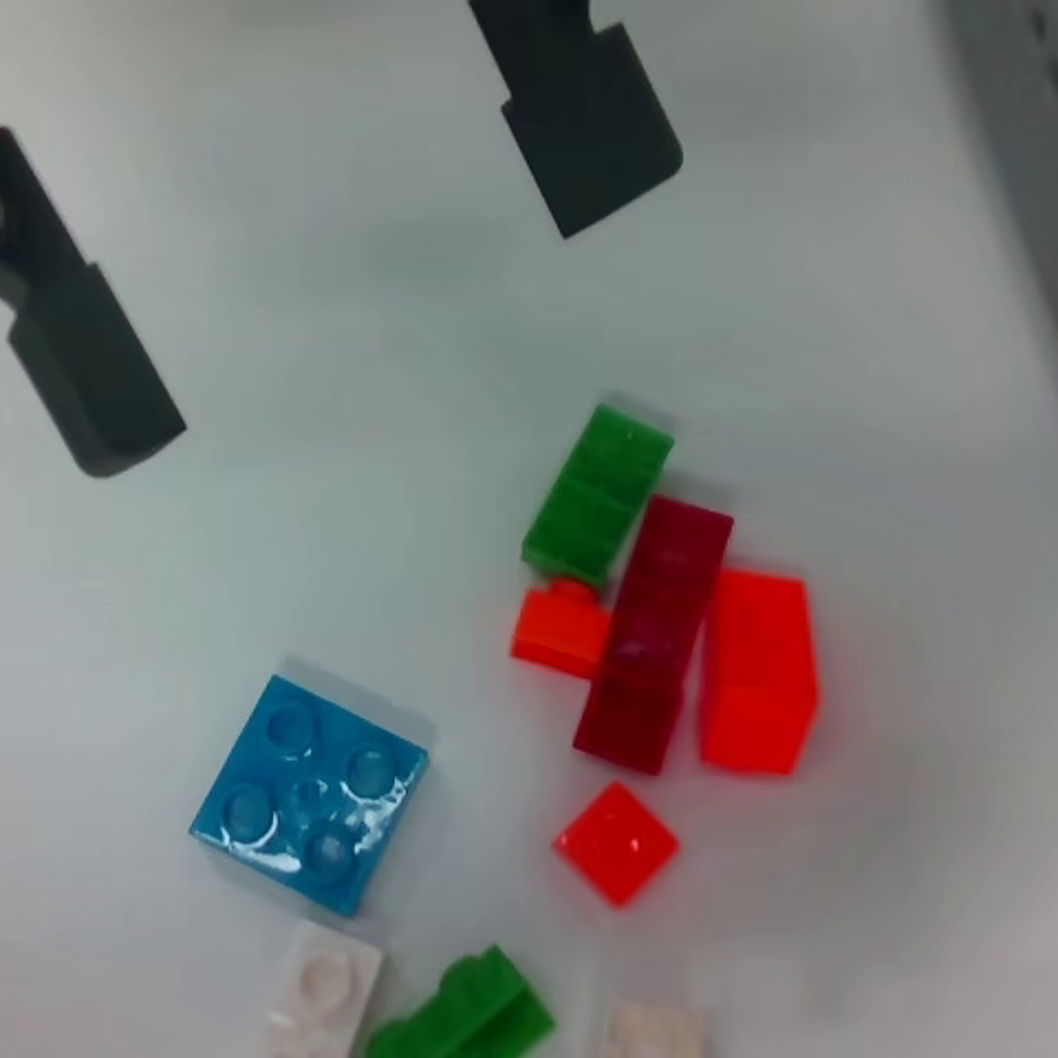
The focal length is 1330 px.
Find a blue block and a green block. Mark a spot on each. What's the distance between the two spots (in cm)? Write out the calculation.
Blue block: at (307, 803), depth ≈ 23.0 cm
Green block: at (616, 463), depth ≈ 24.7 cm
Offset in the image plane ≈ 8.2 cm
Depth offset = 24.7 - 23.0 = 1.7 cm
Straight-line distance = √(offset in the image plane² + depth offset²) = √(8.2² + 1.7²) = 8.4 cm
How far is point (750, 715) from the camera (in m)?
0.224
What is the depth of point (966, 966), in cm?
22.9
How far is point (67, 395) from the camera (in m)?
0.151
